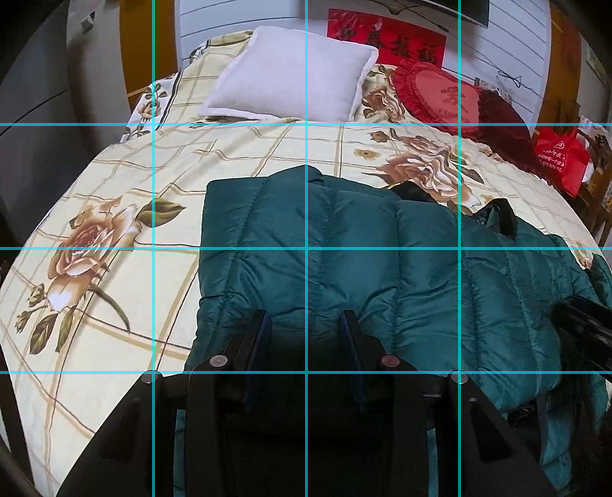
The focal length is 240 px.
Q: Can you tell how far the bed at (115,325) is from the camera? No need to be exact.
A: approx. 146 millimeters
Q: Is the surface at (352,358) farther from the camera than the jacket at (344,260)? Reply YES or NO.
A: NO
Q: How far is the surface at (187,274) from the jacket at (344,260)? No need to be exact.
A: approx. 139 millimeters
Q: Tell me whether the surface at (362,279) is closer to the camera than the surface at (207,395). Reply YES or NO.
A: NO
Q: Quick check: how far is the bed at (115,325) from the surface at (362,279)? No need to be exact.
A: approx. 200 millimeters
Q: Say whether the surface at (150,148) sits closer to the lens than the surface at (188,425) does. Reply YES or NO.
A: NO
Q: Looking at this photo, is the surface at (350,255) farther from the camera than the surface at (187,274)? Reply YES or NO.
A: NO
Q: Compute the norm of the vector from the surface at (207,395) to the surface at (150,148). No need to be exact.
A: approx. 509 millimeters
